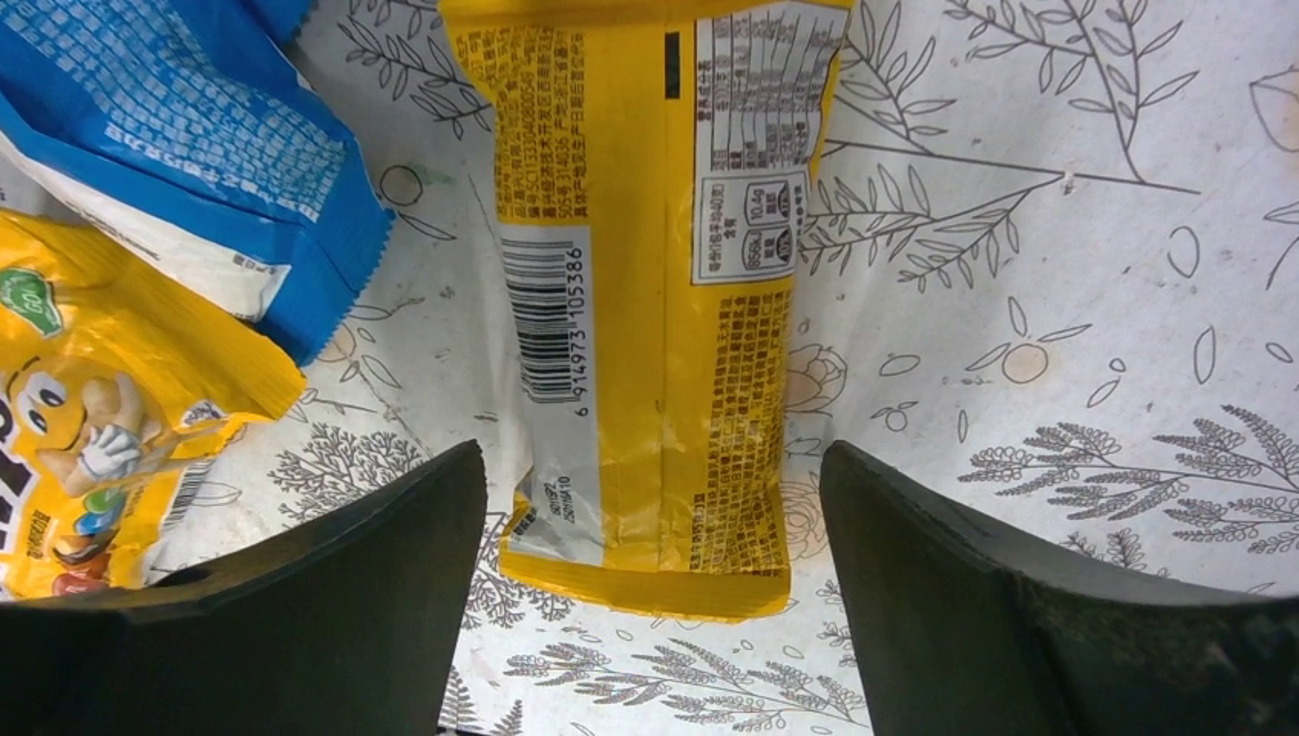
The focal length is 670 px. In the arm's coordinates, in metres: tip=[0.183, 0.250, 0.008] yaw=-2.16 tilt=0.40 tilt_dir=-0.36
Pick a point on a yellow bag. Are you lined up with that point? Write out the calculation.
Yellow bag: at (660, 95)
Where the gripper would land: (652, 457)
Error right in the image ≈ 0.003 m
Error up in the image ≈ 0.077 m
Image right, in the arm's axes = (cos(yaw), sin(yaw)) = (cos(-2.16), sin(-2.16)) = (-0.556, -0.831)
Image up, in the arm's axes = (-sin(yaw), cos(yaw)) = (0.831, -0.556)
Move = error right · image right + error up · image up = 0.003 · (-0.556, -0.831) + 0.077 · (0.831, -0.556) = (0.062, -0.045) m
Target = tip + move = (0.183, 0.250) + (0.062, -0.045) = (0.245, 0.205) m
Length of the move = √(0.062² + (-0.045)²) = 0.077 m
Lined up (within 0.02 m)? 0.077 ≥ 0.02, so no
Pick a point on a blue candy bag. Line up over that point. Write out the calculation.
Blue candy bag: at (169, 129)
Where the gripper would land: (652, 457)
Error right in the image ≈ -0.072 m
Error up in the image ≈ 0.072 m
Image right, in the arm's axes = (cos(yaw), sin(yaw)) = (cos(-2.16), sin(-2.16)) = (-0.556, -0.831)
Image up, in the arm's axes = (-sin(yaw), cos(yaw)) = (0.831, -0.556)
Move = error right · image right + error up · image up = -0.072 · (-0.556, -0.831) + 0.072 · (0.831, -0.556) = (0.100, 0.020) m
Target = tip + move = (0.183, 0.250) + (0.100, 0.020) = (0.283, 0.270) m
Length of the move = √(0.100² + 0.020²) = 0.102 m
Lined up already (within 0.02 m)? 0.102 ≥ 0.02, so no
